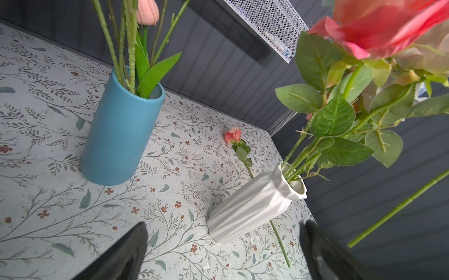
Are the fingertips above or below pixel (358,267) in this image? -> above
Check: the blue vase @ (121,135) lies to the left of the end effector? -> yes
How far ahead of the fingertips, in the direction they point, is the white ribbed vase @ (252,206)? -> approx. 15.4 cm
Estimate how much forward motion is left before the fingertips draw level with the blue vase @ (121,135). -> approx. 15.7 cm
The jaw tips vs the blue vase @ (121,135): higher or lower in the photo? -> lower
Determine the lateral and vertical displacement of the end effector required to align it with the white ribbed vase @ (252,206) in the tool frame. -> 5.7 cm right and 15.2 cm down
